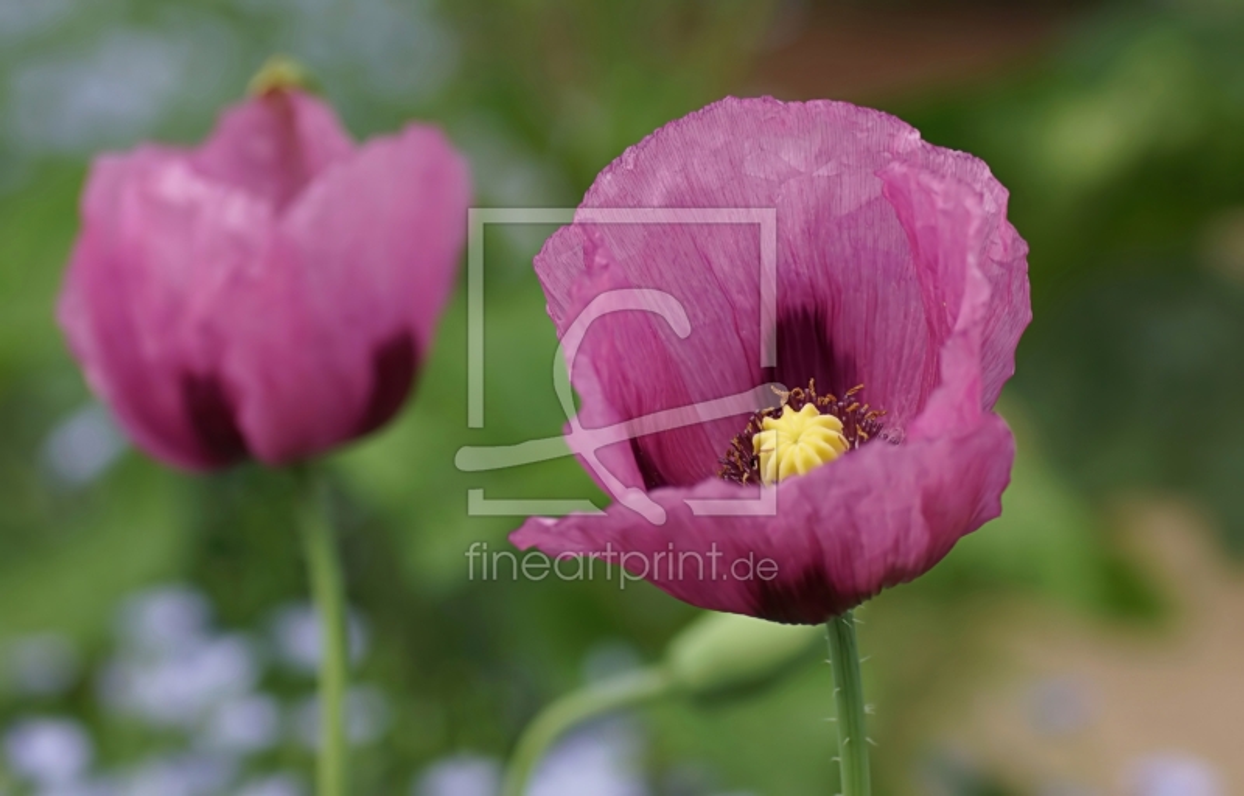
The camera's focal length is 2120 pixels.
**how wide would u say the yellow stigma disc located at x=798, y=443 is
A rough figure will do.**
16 millimetres

